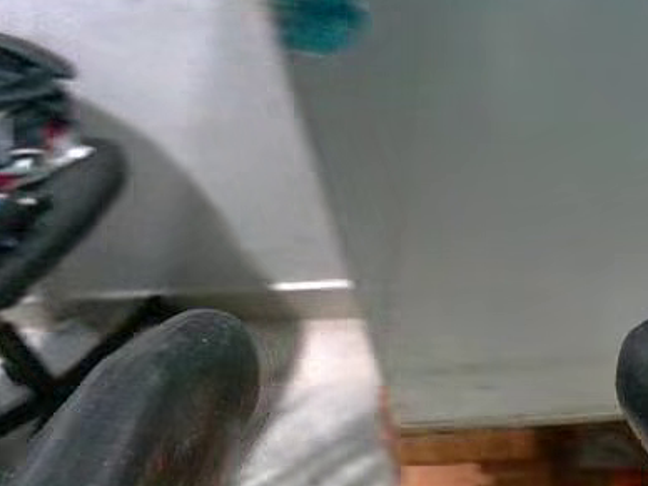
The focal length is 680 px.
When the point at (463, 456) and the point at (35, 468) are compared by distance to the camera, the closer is the point at (35, 468).
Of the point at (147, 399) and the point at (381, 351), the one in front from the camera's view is the point at (147, 399).
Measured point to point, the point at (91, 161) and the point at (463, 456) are 74 centimetres apart.
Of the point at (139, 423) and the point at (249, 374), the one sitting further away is the point at (249, 374).
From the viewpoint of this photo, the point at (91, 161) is 112 centimetres away.
